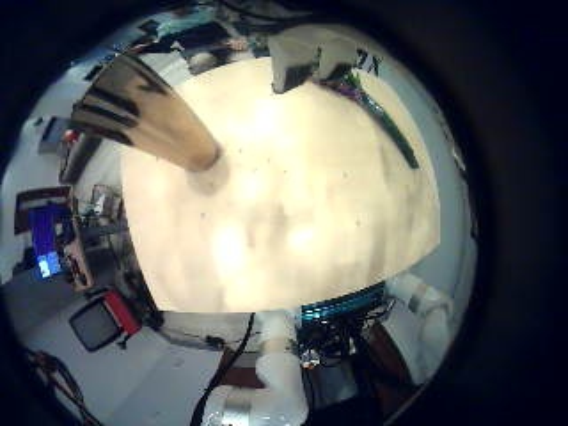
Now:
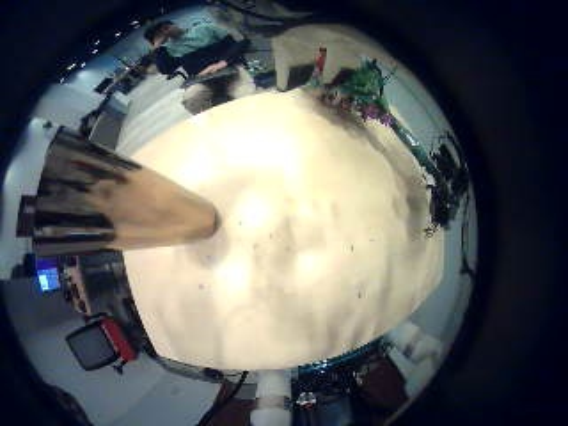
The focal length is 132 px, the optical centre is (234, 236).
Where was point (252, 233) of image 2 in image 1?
[252, 160]
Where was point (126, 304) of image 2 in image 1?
[127, 278]
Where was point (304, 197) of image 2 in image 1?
[297, 132]
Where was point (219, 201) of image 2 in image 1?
[219, 135]
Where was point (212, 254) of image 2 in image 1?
[213, 183]
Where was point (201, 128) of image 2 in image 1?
[202, 84]
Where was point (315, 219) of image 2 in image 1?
[307, 149]
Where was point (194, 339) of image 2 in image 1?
[196, 280]
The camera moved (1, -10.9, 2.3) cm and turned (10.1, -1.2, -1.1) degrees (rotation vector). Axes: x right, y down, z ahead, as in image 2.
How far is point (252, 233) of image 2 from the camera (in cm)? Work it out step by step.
Match in image 1: (252, 160)
Lens distortion: too large to triangulate
Depth: about 26.5 cm
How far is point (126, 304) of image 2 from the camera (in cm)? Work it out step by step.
Match in image 1: (127, 278)
Lens distortion: too large to triangulate
Depth: about 127.7 cm
